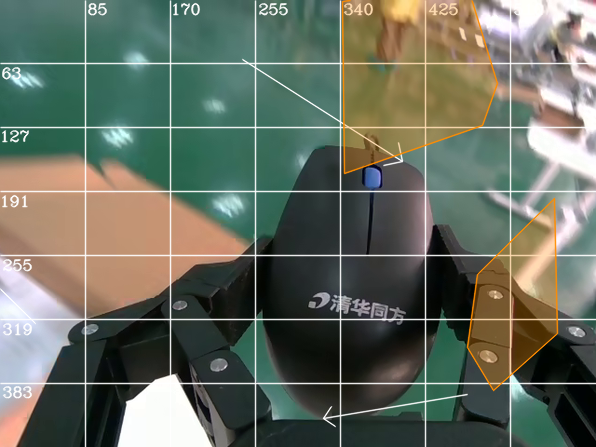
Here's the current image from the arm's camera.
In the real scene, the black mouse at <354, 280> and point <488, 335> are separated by 4.3 centimetres, point to point.
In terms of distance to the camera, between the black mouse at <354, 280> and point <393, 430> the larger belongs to the black mouse at <354, 280>.
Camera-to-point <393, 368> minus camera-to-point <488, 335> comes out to 2.7 centimetres.
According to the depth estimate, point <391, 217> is 13.4 centimetres from the camera.
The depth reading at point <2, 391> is 36.4 centimetres.
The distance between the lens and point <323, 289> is 12.4 centimetres.
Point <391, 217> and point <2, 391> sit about 39.0 centimetres from each other.
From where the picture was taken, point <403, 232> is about 13.3 centimetres away.
